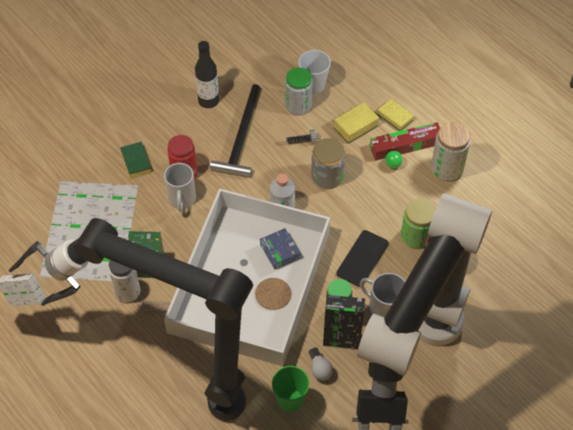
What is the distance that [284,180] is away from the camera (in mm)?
2784

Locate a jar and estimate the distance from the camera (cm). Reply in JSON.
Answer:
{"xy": [328, 163], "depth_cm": 283.5}

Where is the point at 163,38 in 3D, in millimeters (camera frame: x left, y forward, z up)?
(362, 3224, 521)

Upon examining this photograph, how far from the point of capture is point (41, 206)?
2.898 m

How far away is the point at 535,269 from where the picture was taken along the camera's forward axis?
2792mm

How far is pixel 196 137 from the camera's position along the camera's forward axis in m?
3.022

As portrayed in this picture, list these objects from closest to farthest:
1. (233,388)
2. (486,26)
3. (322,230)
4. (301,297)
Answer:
(233,388) < (301,297) < (322,230) < (486,26)

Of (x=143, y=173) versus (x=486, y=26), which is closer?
(x=143, y=173)

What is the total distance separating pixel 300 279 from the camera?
9.098ft

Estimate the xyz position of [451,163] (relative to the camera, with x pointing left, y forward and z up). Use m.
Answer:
(-0.434, 2.870, 0.136)

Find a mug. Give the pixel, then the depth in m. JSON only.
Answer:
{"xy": [382, 292], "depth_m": 2.738}

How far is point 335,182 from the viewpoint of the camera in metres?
2.909

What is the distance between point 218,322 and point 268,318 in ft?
1.765

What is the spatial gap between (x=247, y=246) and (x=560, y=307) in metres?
0.806

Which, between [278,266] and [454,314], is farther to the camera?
[278,266]

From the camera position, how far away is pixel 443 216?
2.263 m

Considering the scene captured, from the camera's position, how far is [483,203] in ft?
9.529

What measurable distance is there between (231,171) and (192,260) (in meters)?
0.324

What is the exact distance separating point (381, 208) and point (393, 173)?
0.402ft
